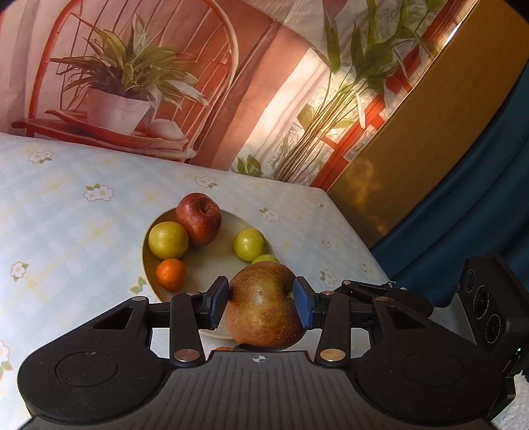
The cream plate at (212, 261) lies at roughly 32cm from the camera.
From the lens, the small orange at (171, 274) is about 24cm away.
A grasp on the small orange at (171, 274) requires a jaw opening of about 3cm.
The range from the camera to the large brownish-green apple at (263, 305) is 14cm.
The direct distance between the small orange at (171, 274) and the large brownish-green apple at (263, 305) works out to 14cm.
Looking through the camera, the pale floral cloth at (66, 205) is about 25cm away.
